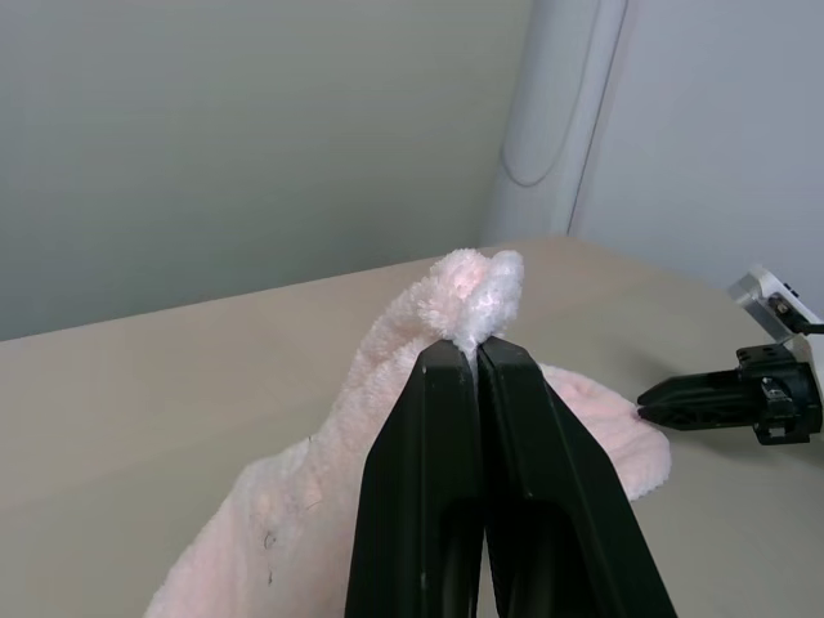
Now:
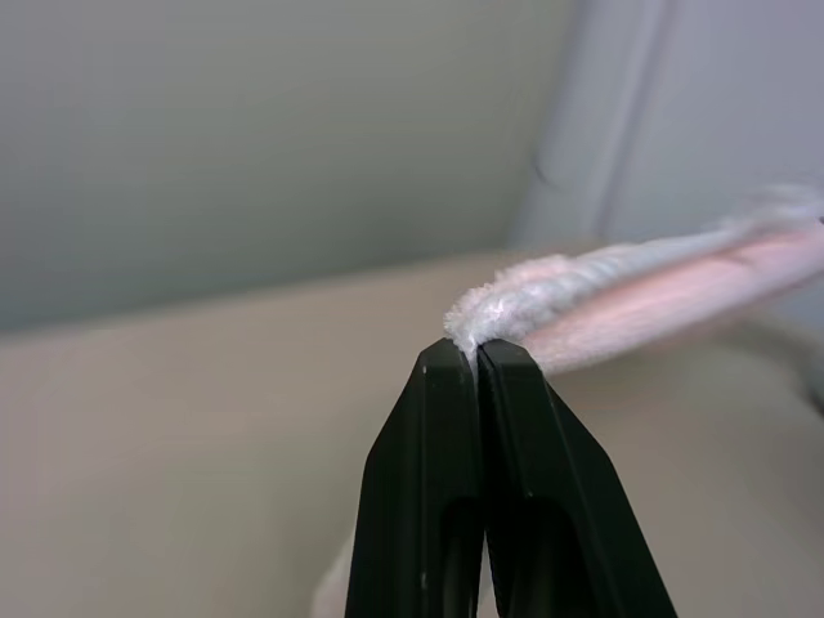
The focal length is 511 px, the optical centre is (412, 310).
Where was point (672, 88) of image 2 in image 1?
[633, 85]
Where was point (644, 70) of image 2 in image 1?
[605, 68]
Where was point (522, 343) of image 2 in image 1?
moved
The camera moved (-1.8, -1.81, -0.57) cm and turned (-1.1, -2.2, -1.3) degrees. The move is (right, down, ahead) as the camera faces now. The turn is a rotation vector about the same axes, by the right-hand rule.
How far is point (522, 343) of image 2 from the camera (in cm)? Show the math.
Match in image 1: it moved, so can't triangulate
Depth by eye ≈ 10.3 cm
